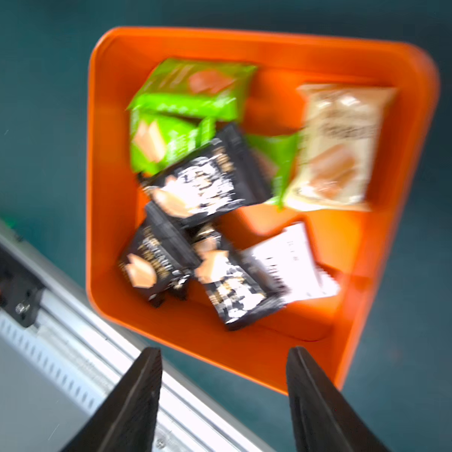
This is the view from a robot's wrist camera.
the black packet near (216, 181) horizontal offset from tool tip: right by 0.2 centimetres
the pale yellow packet near (344, 110) horizontal offset from tool tip: right by 7.8 centimetres
the black packet near (216, 181) offset from the jaw tips along pointing direction: 10.2 centimetres
